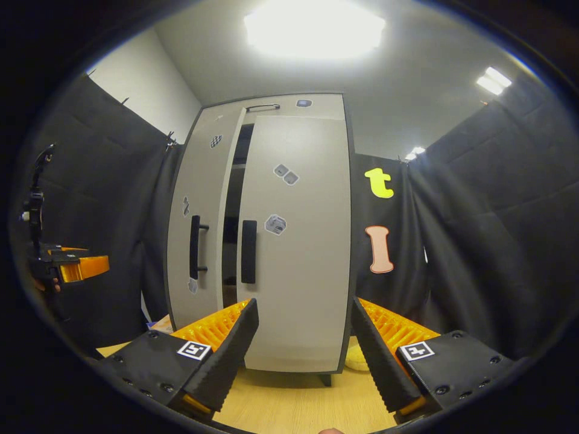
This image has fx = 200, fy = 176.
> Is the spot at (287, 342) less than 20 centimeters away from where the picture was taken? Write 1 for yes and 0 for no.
0
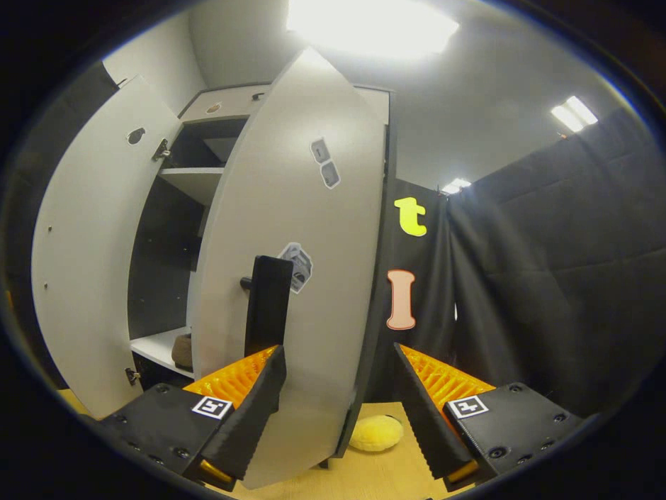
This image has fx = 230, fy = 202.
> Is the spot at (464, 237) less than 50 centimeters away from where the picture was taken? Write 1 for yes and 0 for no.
0
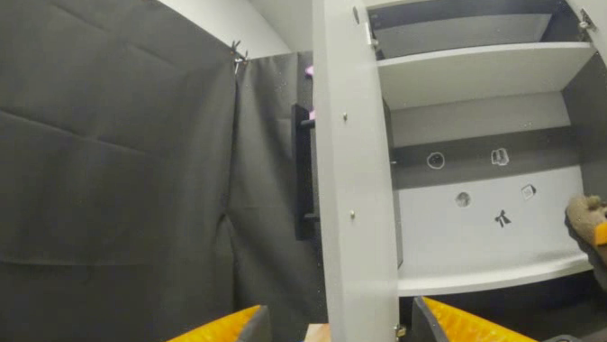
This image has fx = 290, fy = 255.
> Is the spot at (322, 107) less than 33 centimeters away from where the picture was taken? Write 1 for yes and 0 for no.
1
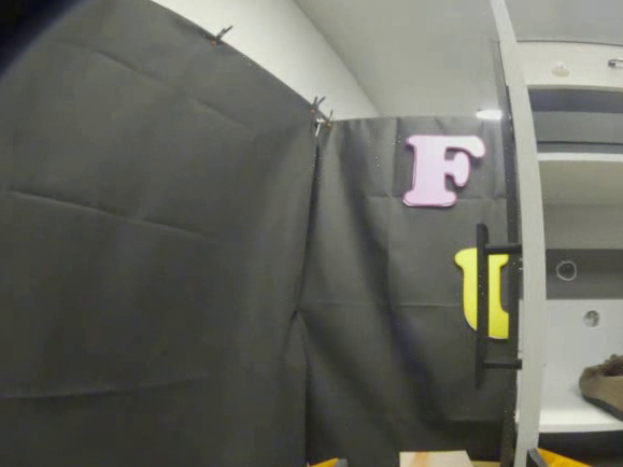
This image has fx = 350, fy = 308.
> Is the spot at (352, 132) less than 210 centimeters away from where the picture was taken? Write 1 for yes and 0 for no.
1
